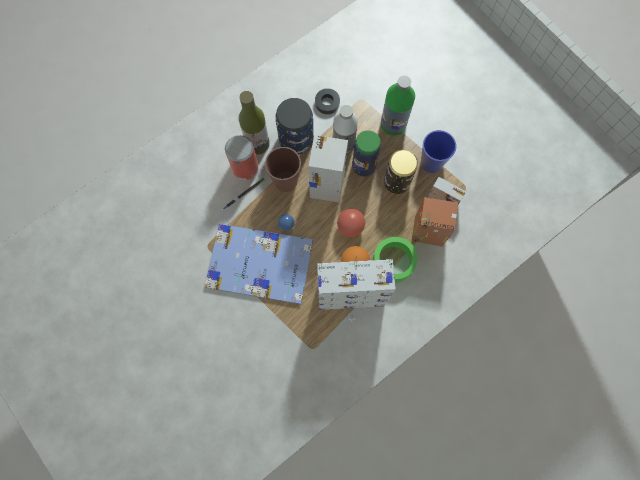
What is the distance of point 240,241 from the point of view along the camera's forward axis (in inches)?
54.11

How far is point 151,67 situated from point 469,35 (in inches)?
55.53

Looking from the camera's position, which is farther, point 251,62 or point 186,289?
point 251,62

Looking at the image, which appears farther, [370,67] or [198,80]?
[198,80]

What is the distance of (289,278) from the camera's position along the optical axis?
4.428 feet

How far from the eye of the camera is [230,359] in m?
1.31

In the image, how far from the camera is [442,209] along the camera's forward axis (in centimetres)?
126.5

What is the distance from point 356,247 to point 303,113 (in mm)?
331

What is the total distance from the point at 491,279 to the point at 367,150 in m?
0.42

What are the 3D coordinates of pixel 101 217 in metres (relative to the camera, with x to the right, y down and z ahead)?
(-0.532, -0.055, 1.403)

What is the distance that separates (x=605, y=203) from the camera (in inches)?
87.98

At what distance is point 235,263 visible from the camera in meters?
1.36

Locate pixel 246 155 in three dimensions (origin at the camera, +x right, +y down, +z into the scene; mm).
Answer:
(-168, -193, 1314)

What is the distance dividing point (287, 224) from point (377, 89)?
442mm

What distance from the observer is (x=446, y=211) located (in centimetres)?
126.4

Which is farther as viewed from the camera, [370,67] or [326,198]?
[370,67]

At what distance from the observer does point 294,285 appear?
1.34 m
